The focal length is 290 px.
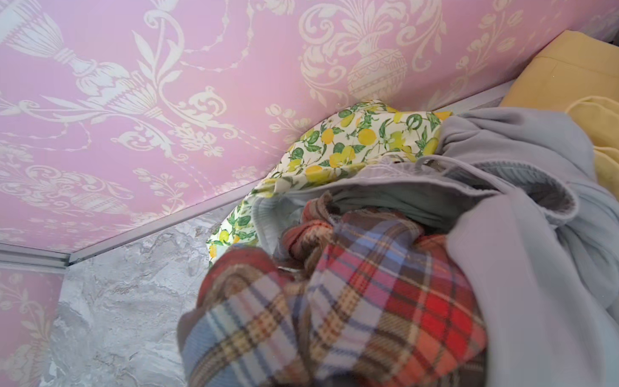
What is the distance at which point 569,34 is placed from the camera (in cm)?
34.9

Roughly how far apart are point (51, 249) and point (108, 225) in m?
0.213

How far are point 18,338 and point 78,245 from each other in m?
0.206

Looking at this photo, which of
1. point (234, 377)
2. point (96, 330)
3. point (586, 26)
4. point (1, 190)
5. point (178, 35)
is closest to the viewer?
point (234, 377)

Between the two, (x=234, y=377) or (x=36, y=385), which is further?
(x=36, y=385)

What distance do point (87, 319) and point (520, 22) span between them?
90.3cm

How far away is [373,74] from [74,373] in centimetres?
76.7

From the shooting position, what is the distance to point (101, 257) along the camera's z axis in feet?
2.203

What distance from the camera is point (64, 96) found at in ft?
1.058

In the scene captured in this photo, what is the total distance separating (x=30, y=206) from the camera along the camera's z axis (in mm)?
528

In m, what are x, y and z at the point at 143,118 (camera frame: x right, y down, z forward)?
(-0.220, -0.095, 0.372)

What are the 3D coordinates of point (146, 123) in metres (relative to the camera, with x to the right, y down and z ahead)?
(-0.221, -0.091, 0.382)

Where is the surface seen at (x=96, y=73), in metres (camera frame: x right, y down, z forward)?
(-0.233, -0.124, 0.301)

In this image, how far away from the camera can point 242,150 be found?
47.2cm

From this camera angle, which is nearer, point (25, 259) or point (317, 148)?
point (317, 148)

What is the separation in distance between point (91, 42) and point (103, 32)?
0.019 metres

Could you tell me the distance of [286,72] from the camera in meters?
0.341

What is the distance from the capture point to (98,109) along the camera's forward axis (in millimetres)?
349

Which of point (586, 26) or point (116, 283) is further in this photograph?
point (116, 283)

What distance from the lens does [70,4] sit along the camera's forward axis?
237 mm

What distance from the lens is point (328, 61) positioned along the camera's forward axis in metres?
0.335

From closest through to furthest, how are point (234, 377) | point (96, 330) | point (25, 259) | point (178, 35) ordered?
point (234, 377)
point (178, 35)
point (96, 330)
point (25, 259)

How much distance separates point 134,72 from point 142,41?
0.140 feet
